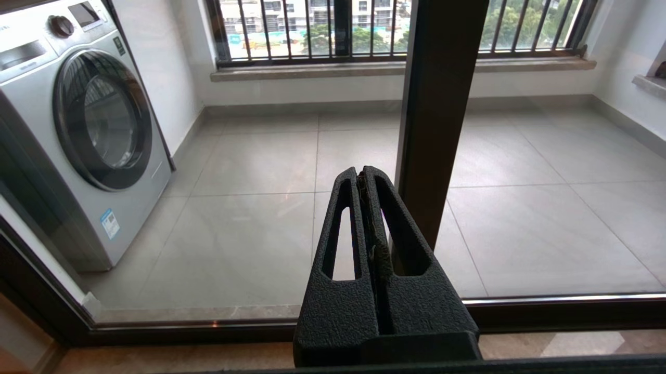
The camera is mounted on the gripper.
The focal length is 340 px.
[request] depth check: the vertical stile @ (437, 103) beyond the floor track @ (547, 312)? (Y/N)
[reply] N.
